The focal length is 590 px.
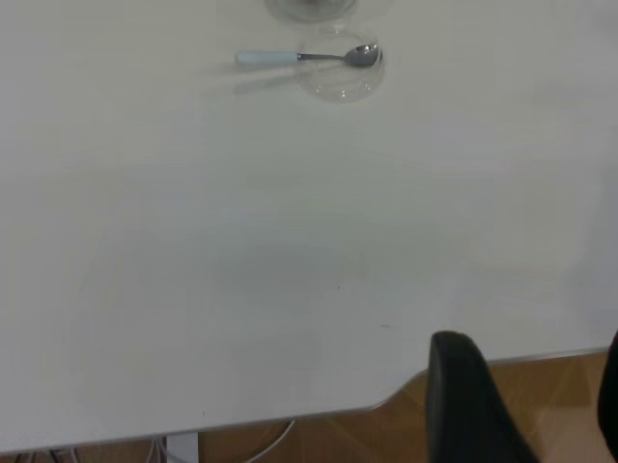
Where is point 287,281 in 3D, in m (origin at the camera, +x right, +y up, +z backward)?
(-0.024, -0.036, -0.492)

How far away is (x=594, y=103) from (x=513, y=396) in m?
0.90

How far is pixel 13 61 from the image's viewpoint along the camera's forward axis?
1.891 ft

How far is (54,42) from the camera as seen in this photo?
23.09 inches

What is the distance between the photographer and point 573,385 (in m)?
1.33

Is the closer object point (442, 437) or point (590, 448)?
point (442, 437)

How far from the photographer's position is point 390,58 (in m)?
0.59

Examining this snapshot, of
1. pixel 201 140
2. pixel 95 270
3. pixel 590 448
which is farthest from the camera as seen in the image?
pixel 590 448

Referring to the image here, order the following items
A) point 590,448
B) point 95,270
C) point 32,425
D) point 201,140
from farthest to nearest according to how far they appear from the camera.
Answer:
point 590,448 > point 201,140 > point 95,270 > point 32,425

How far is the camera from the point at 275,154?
54.2 centimetres

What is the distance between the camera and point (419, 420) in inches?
51.10

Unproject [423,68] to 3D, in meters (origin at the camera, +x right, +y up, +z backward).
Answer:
(0.106, 0.167, -0.584)

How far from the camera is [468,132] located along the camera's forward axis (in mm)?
556

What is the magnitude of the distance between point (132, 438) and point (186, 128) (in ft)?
0.90

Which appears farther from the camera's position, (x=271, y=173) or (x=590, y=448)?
(x=590, y=448)

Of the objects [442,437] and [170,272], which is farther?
[170,272]

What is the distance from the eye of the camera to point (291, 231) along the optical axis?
51.1 centimetres

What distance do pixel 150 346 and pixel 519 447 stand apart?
0.42 m

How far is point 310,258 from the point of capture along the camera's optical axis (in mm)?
501

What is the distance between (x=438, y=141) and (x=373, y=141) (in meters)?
0.06

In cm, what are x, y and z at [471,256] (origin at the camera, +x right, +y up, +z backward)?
(13.3, -1.5, -50.6)

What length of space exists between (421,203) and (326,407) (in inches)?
7.72

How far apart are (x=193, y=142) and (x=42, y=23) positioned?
0.21m
